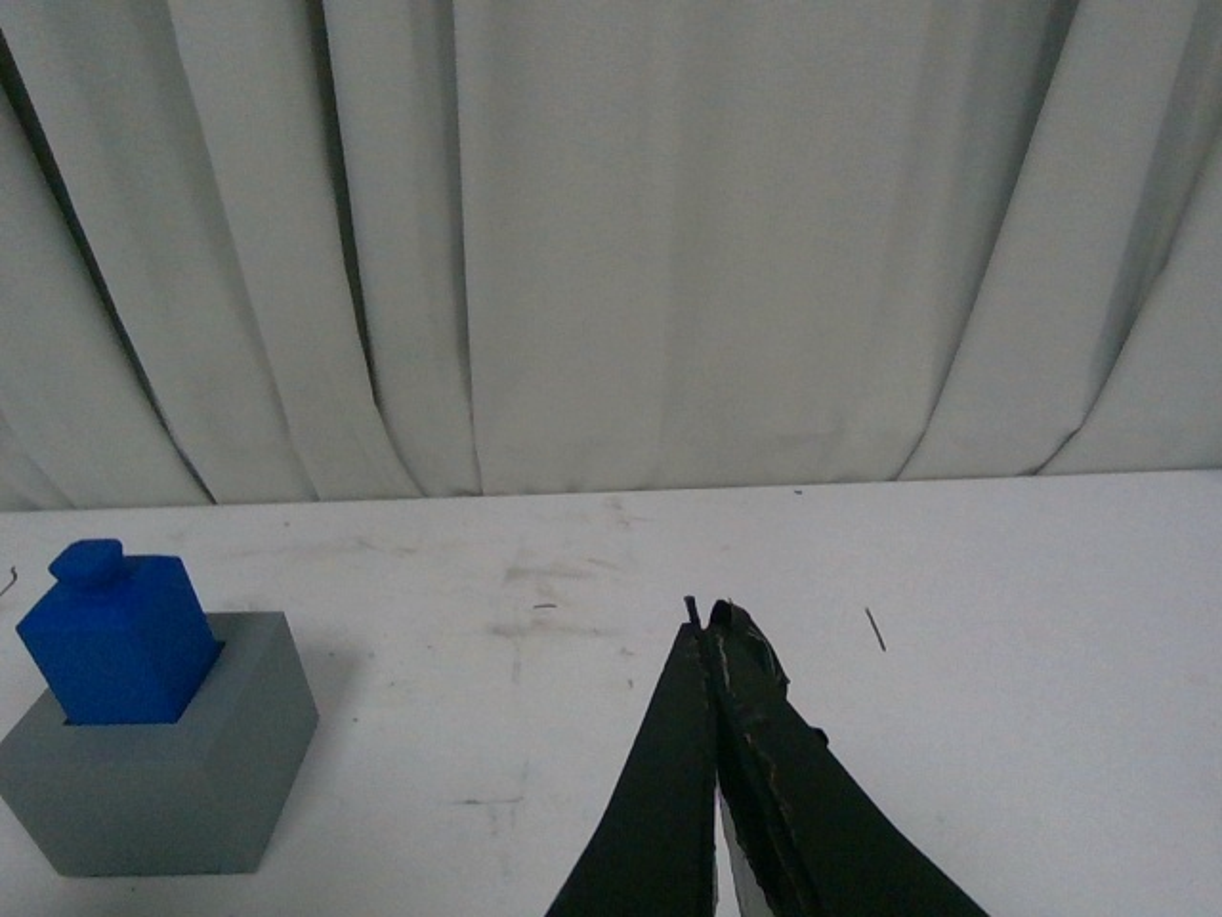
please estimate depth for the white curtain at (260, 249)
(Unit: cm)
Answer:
45.7cm
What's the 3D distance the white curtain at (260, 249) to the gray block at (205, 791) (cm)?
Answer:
30.7cm
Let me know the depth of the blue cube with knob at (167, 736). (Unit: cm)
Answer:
31.3cm
